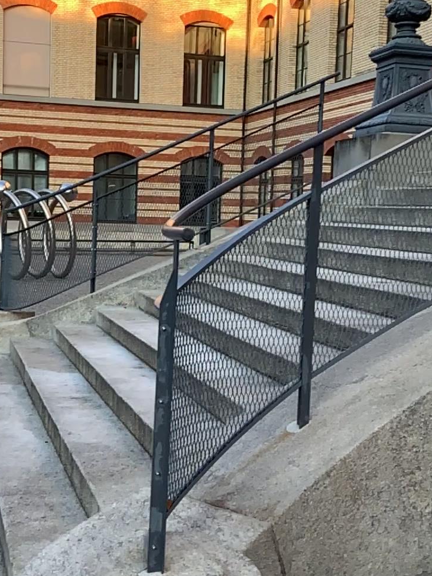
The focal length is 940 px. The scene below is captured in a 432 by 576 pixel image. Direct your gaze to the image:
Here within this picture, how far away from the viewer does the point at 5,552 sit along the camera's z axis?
358 cm

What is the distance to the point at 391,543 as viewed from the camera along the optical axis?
318 centimetres

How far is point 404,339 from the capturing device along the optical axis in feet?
11.8

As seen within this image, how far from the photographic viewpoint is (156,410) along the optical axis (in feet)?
7.92

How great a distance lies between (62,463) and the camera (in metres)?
4.14

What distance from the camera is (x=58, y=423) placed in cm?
466

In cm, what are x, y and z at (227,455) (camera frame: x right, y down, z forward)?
(4, 55, 314)

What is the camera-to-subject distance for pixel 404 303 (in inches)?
139

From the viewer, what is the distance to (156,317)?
267cm

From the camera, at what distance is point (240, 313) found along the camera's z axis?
3.07 meters

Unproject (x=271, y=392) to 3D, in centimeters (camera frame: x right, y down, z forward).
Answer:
(19, 35, 317)
